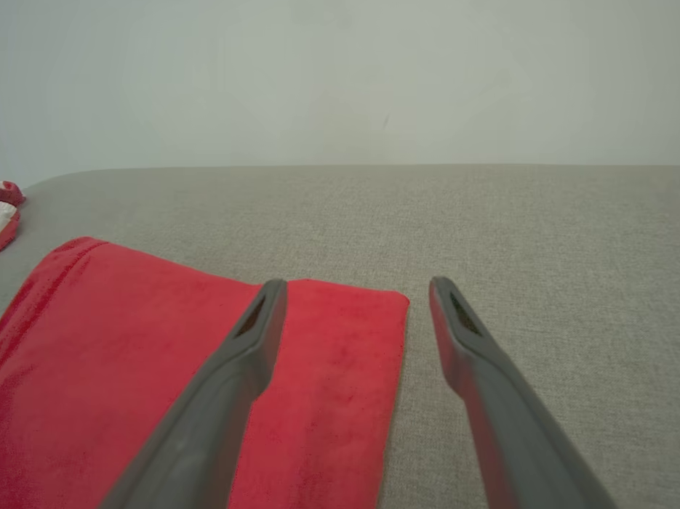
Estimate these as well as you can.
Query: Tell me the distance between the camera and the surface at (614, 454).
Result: 13.5 centimeters.
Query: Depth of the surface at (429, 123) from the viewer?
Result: 55.6 centimeters.
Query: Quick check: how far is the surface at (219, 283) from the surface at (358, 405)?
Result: 11.9 centimeters.
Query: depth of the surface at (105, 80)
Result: 68.7 centimeters.
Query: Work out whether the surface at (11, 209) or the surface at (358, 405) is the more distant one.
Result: The surface at (11, 209).
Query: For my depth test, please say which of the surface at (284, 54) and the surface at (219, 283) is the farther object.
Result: The surface at (284, 54).
